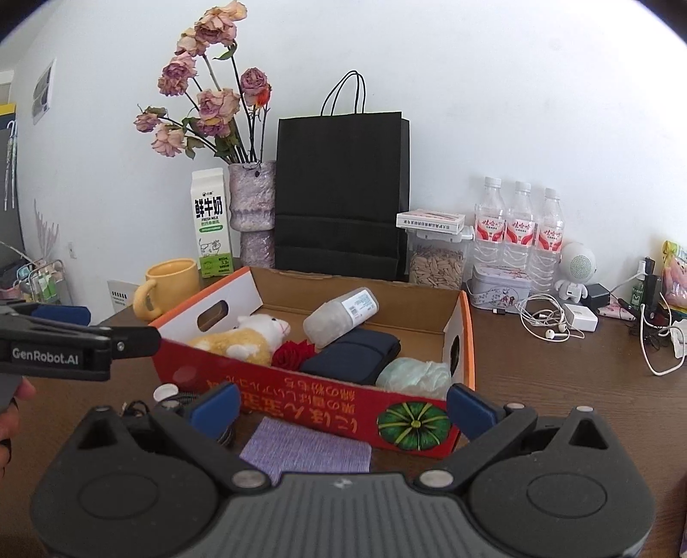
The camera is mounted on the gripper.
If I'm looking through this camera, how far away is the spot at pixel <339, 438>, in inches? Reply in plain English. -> Looking through the camera, the spot at pixel <339, 438> is about 10 inches away.
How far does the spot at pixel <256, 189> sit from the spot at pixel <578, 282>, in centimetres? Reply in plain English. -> A string stretched from the spot at pixel <578, 282> to the spot at pixel <256, 189> would measure 67 centimetres.
